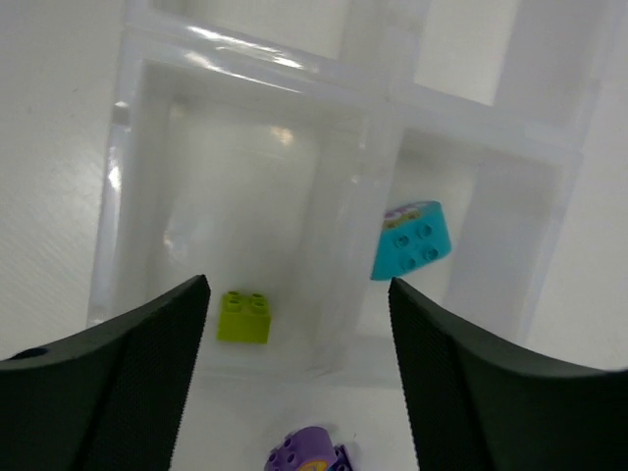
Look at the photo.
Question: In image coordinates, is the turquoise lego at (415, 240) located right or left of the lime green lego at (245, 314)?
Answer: right

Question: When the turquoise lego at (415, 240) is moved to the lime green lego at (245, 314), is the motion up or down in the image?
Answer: down

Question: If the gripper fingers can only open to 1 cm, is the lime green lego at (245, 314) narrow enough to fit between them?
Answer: no

